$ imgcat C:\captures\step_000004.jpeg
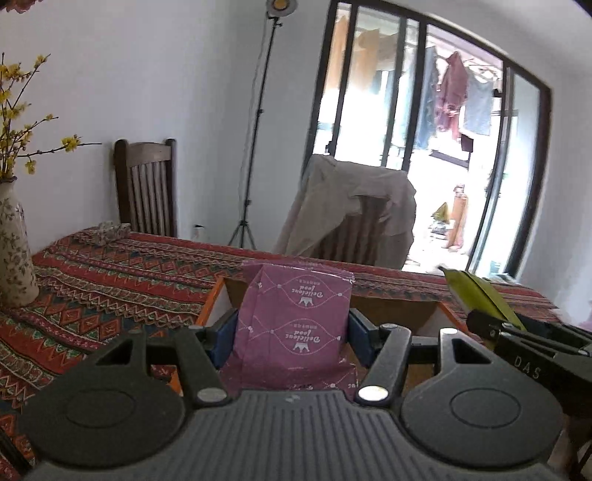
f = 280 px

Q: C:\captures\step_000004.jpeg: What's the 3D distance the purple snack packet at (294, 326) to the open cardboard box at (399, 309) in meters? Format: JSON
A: {"estimate_m": 0.303}
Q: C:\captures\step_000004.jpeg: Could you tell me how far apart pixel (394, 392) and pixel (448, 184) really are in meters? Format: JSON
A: {"estimate_m": 4.149}
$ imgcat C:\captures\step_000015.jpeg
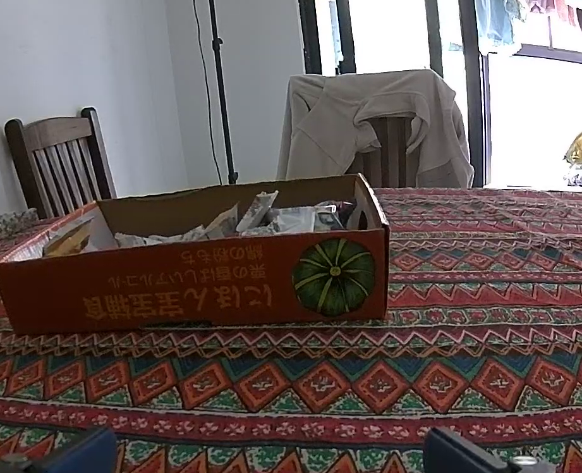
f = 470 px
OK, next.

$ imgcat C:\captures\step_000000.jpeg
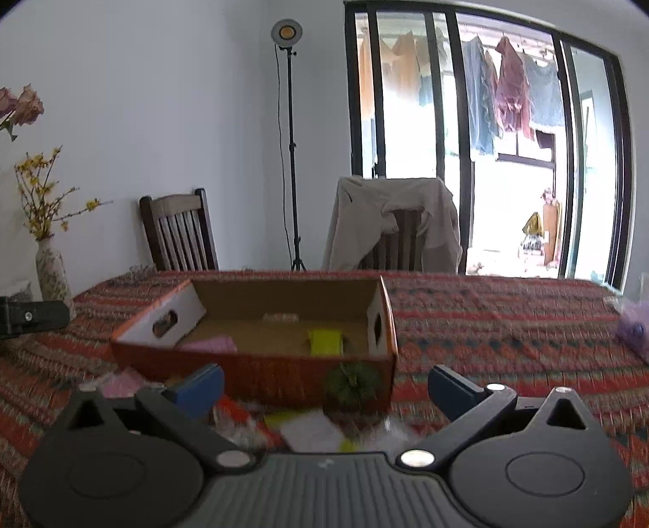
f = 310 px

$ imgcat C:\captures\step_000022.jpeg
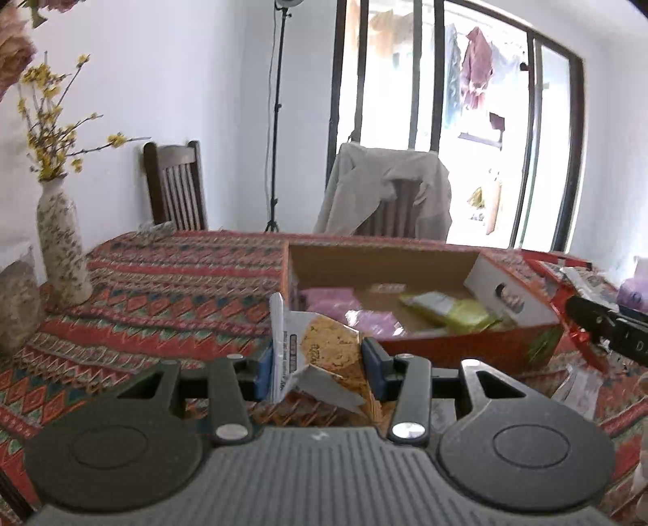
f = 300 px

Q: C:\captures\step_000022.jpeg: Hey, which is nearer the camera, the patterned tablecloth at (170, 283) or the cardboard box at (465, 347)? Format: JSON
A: {"estimate": "cardboard box"}
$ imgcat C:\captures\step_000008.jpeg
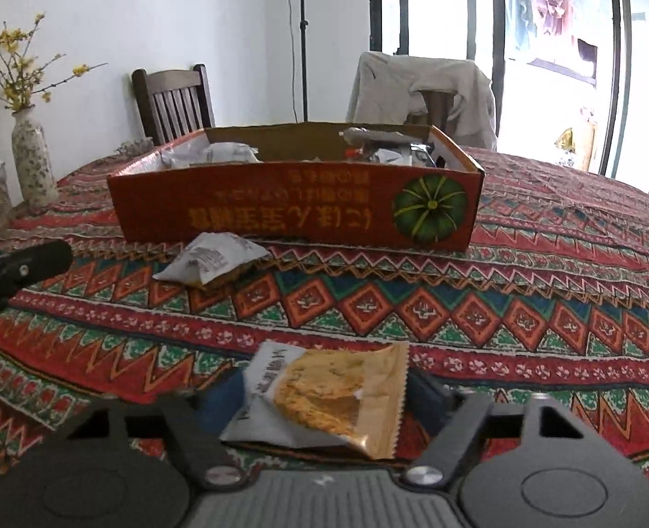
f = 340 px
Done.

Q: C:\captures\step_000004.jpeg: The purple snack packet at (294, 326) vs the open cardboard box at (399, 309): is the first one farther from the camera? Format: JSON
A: {"estimate": false}
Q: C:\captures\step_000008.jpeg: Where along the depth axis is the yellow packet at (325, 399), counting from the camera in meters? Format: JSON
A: {"estimate_m": 0.114}
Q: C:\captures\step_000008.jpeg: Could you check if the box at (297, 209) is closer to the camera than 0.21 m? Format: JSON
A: {"estimate": false}
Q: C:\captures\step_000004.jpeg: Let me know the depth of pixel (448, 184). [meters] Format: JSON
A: {"estimate_m": 3.457}
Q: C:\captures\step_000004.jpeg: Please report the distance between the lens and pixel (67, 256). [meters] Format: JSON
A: {"estimate_m": 0.428}
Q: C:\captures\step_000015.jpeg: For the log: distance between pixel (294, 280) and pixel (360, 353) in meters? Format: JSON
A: {"estimate_m": 0.071}
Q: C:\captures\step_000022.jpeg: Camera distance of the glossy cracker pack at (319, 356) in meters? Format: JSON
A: {"estimate_m": 0.130}
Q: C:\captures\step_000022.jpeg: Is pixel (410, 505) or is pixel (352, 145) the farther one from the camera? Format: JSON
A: {"estimate": "pixel (352, 145)"}
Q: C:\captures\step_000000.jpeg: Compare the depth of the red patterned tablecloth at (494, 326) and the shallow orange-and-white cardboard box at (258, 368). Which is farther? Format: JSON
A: {"estimate": "red patterned tablecloth"}
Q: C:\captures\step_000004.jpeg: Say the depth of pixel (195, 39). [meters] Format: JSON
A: {"estimate_m": 0.923}
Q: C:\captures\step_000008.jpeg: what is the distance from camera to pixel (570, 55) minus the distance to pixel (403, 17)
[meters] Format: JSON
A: {"estimate_m": 0.790}
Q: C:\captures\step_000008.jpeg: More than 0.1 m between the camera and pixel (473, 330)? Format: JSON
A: {"estimate": true}
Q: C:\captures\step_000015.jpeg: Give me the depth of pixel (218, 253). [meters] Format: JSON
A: {"estimate_m": 0.327}
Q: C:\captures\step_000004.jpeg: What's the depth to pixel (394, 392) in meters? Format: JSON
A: {"estimate_m": 0.061}
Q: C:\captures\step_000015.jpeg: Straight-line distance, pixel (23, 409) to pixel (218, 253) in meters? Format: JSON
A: {"estimate_m": 0.173}
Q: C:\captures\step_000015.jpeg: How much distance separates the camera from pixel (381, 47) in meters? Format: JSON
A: {"estimate_m": 2.057}
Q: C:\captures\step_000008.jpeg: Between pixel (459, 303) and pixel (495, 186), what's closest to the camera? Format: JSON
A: {"estimate": "pixel (459, 303)"}
